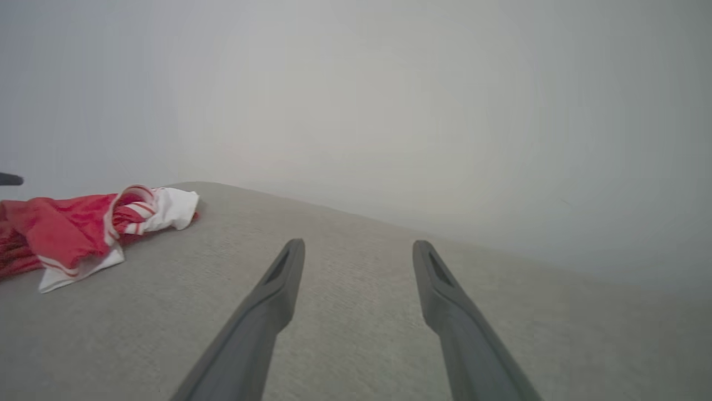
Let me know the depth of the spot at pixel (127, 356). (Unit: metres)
The camera is 0.199 m from the spot at pixel (127, 356).
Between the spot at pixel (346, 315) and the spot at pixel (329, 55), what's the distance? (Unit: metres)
Around 0.401 m, point to point.
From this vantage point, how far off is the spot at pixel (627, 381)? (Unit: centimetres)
The spot at pixel (627, 381) sits about 17.5 cm away.
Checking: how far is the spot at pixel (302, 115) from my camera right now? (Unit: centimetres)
About 51.9 cm from the camera.
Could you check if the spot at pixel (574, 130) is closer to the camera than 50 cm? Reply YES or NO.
YES
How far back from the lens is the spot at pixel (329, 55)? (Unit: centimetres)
I'd estimate 45.0 cm.
